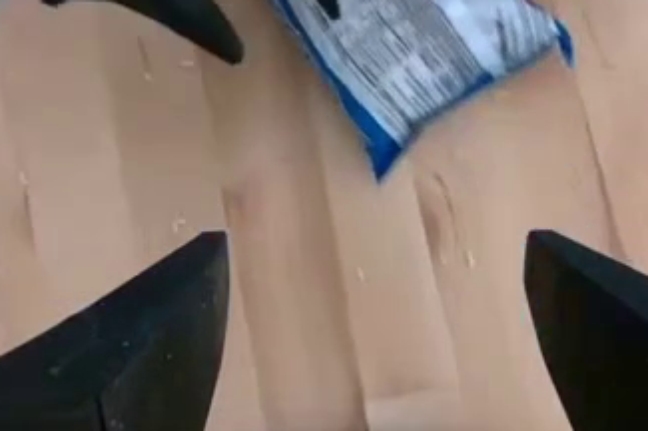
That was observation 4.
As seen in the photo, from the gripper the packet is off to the right.
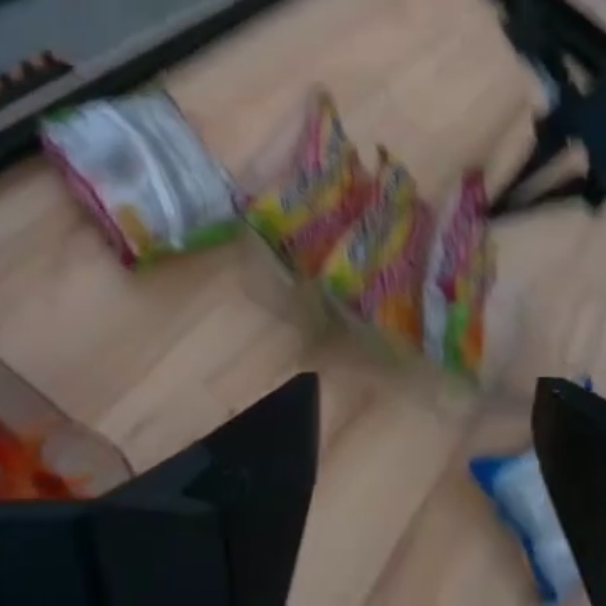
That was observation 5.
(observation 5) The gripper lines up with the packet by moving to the left.
